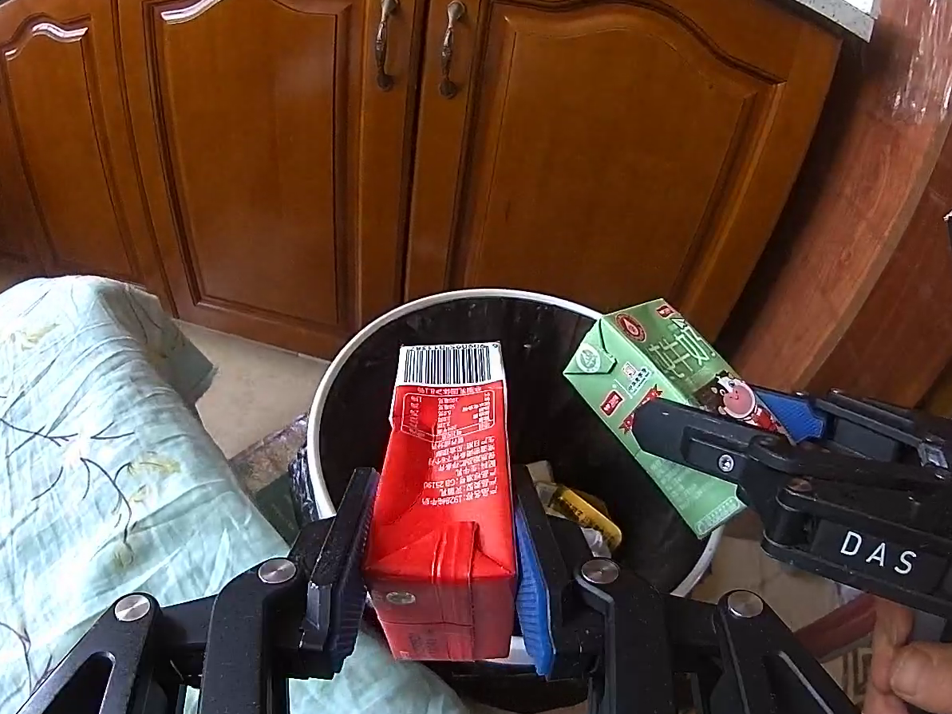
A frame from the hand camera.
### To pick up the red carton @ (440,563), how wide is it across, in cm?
Close to 2.9 cm.

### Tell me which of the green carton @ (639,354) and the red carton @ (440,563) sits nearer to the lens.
The closer one is the red carton.

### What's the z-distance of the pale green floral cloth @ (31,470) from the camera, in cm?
Close to 18.5 cm.

